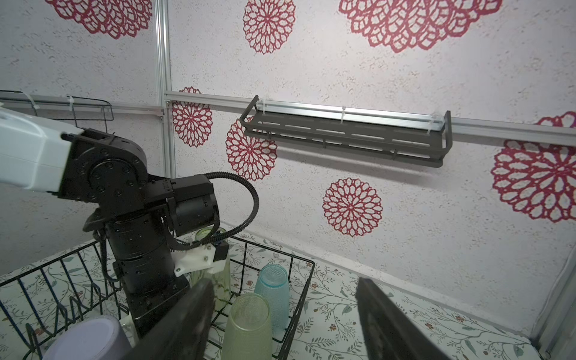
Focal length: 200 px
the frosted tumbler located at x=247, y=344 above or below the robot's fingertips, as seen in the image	below
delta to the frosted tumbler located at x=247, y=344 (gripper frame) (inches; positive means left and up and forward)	[+1.9, -8.4, +3.1]
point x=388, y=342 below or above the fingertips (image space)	below
